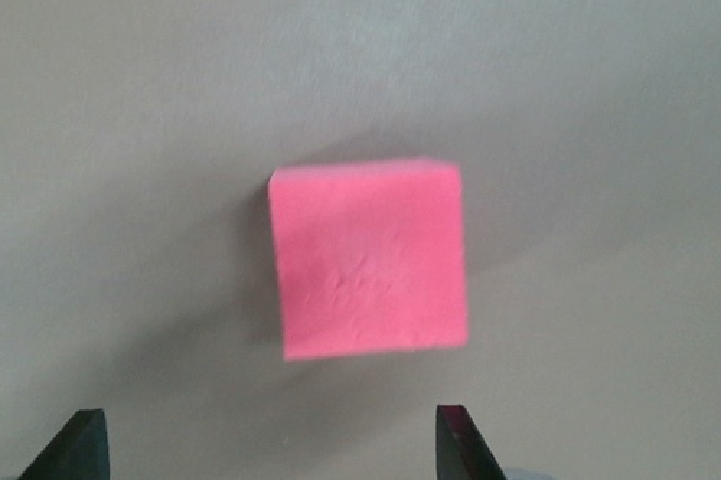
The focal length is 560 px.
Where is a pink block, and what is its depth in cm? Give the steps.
Position in the image: (368, 234)
Endpoints: (277, 265), (461, 249)
Span in the image = sqrt((461 - 277)^2 + (265 - 249)^2) = 185 px
True span ≈ 6.1 cm
Distance = focal length * true span / span in the image = 560 * 6.1 / 185 = 18.5 cm
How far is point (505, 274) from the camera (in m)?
0.243
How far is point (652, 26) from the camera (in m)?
0.228
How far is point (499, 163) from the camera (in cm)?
23.6
